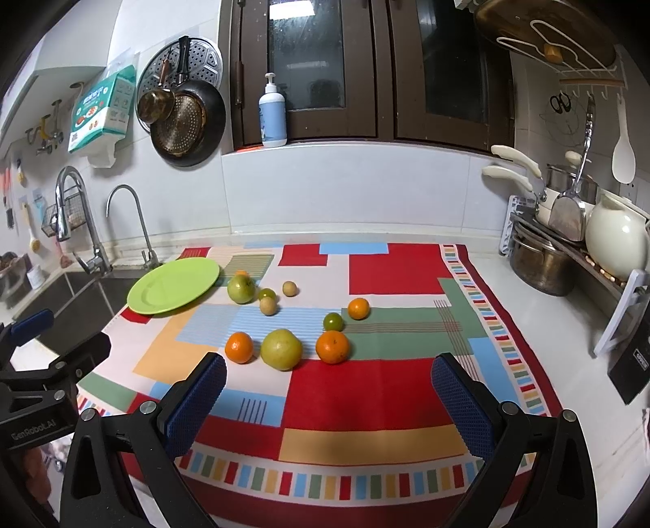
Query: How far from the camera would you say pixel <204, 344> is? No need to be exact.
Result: Looks like 33 cm.
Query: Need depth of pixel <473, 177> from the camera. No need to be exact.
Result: The depth is 49 cm.
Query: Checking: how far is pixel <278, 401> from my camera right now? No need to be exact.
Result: 25 cm, roughly.
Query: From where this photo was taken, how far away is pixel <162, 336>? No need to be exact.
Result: It's roughly 34 cm from the lens.
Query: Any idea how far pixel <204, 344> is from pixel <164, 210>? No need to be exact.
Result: The distance is about 48 cm.
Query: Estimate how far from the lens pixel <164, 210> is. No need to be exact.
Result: That's 59 cm.
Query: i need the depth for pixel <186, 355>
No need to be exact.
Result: That's 31 cm.
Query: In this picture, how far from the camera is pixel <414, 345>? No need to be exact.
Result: It's about 32 cm away.
